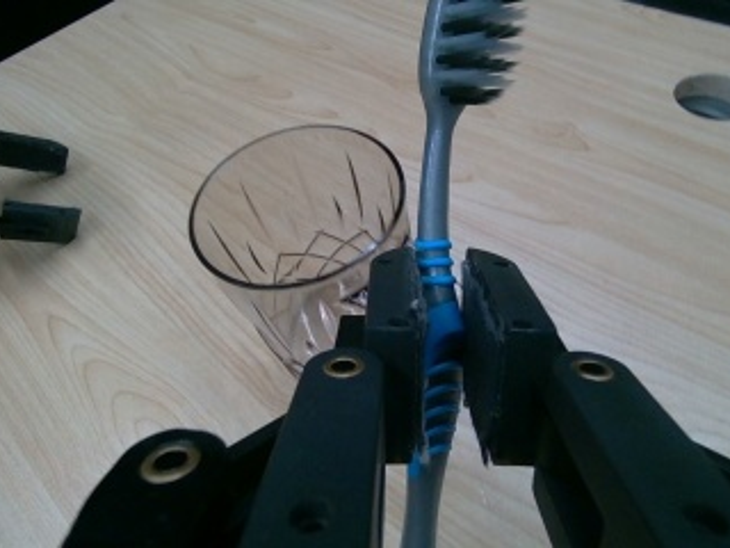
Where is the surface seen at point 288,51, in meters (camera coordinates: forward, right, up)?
(0.423, -0.064, 0.188)

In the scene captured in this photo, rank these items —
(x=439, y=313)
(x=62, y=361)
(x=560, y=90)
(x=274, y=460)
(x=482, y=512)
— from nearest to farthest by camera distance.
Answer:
(x=274, y=460), (x=439, y=313), (x=482, y=512), (x=62, y=361), (x=560, y=90)

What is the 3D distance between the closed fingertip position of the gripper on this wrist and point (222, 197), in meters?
0.116

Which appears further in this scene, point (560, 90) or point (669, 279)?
point (560, 90)

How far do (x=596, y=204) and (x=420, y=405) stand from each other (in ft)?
0.782

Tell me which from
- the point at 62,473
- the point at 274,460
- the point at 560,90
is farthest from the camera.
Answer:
the point at 560,90

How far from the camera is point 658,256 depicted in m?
0.251

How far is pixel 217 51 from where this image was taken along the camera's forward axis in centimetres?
44.0

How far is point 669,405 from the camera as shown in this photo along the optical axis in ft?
0.682

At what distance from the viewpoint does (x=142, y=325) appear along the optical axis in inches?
11.10

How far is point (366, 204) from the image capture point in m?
0.222

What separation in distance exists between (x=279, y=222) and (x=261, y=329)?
58 millimetres

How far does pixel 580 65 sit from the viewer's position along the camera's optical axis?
0.352 m

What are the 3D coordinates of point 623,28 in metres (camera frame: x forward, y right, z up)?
(0.370, 0.202, 0.191)

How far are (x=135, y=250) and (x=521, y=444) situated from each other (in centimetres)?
29.4

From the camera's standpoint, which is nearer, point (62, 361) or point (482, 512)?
point (482, 512)

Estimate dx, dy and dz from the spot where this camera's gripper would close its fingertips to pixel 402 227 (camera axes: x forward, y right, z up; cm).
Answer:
(5.3, -0.4, 2.2)

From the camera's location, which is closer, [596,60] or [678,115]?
[678,115]

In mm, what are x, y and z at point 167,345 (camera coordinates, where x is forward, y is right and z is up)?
(272, -105, -38)

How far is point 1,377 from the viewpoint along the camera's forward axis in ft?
0.913

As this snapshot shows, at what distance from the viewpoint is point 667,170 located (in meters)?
0.283

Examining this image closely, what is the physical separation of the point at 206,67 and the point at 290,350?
12.82 inches

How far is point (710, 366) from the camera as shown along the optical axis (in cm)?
21.4

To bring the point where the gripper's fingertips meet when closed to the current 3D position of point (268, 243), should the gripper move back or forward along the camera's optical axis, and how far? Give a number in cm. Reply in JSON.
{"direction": "forward", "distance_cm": 11.9}

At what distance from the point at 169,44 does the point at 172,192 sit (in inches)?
7.79

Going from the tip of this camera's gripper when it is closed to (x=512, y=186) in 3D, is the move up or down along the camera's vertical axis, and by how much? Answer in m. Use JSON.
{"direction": "up", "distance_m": 0.060}

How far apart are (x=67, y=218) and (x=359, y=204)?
0.644 ft
